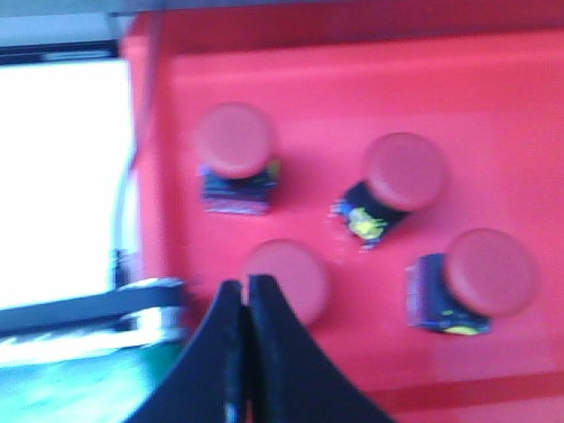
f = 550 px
The red tray vs the red-capped button at 491,273, which is nearer the lens? -> red-capped button
Is the red-capped button at 491,273 small enough across to fit a 0.064 metres opening? (yes/no) -> yes
I want to know how far the red-capped button at 491,273 is from the red tray at 495,74. Answer in meters. Leave out the unit. -> 0.175
